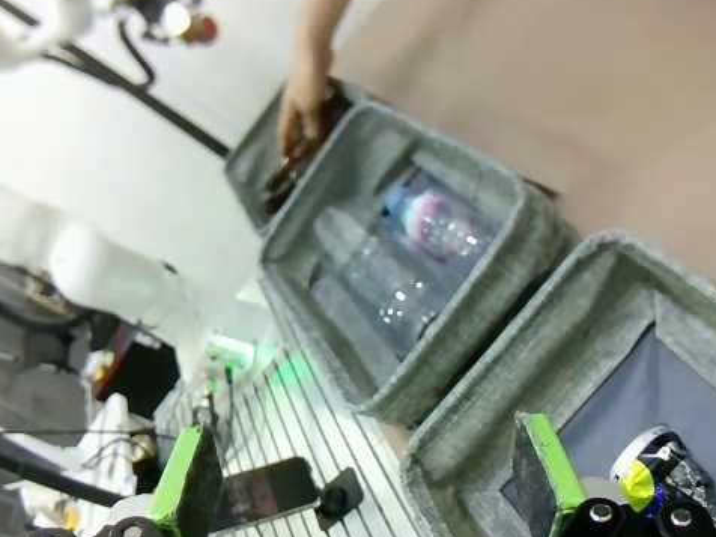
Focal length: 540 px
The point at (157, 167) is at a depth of 55.1 inches.
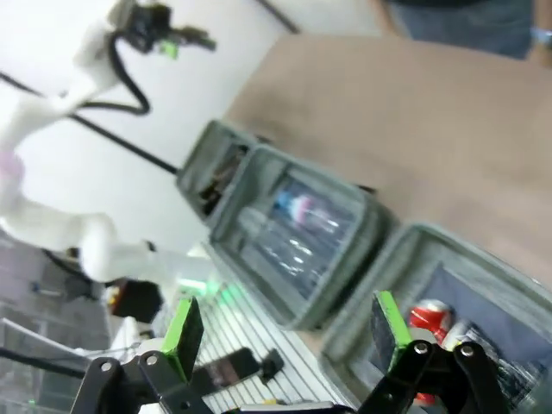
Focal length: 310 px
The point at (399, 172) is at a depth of 18.7 inches.
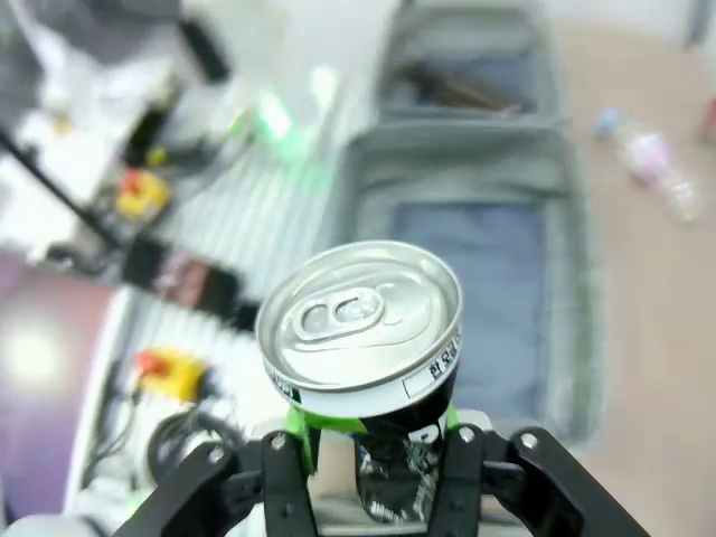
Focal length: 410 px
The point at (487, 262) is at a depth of 15.3 inches.
